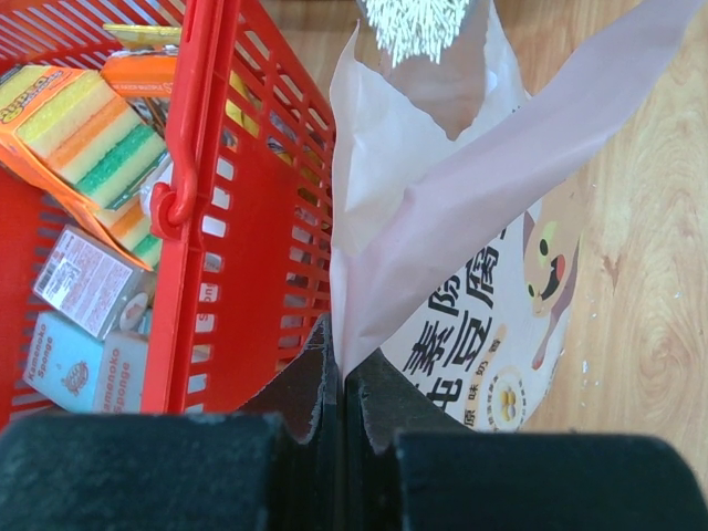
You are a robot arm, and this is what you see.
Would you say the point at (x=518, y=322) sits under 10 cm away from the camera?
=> No
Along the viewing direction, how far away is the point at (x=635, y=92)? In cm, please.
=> 11.3 cm
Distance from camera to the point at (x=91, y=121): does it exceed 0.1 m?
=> Yes
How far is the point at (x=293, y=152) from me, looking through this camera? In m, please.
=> 0.316 m
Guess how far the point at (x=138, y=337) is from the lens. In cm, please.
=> 34.4 cm
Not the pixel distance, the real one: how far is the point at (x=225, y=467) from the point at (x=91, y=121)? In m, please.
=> 0.356 m
